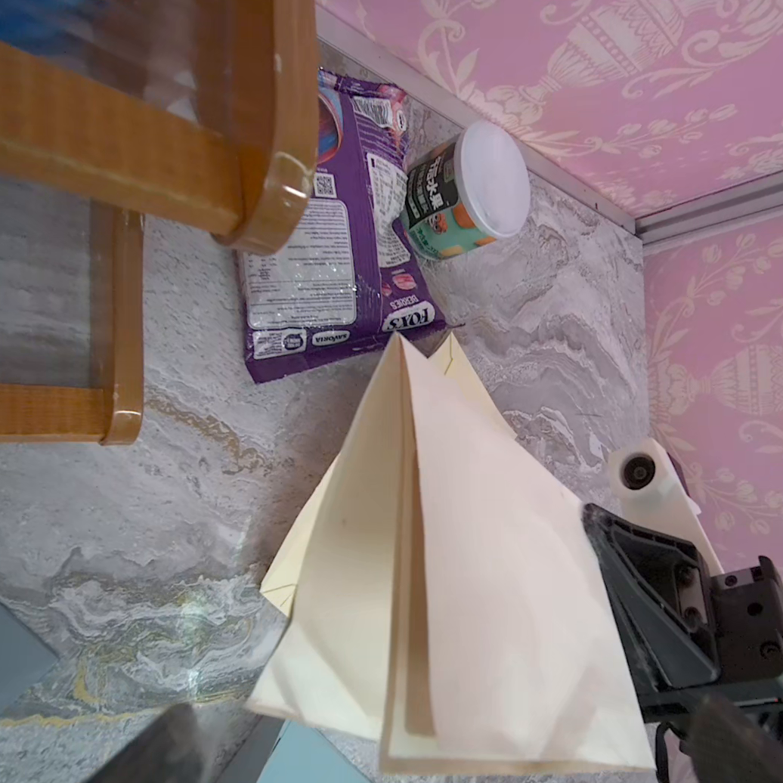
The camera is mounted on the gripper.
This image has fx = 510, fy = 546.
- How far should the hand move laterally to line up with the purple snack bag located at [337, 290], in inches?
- left by 2.5 inches
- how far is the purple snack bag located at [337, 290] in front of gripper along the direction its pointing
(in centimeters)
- 22.6 centimeters
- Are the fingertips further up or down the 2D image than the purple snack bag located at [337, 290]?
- down
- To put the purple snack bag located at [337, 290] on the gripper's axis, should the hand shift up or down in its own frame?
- up
